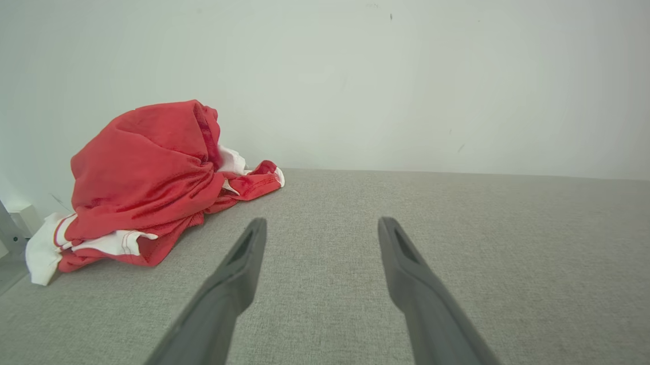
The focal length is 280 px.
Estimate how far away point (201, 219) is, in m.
0.317
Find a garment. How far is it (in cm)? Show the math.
Pixel: (159, 176)
Edge pixels: (99, 133), (170, 248)
Span in the image = √((170 - 99)² + (248 - 133)²) = 135 px
Real span ≈ 13.7 cm
Distance = focal length · real span / span in the image = 280 · 13.7 / 135 = 28.4 cm
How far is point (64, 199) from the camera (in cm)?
75.0
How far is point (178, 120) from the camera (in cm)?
32.4
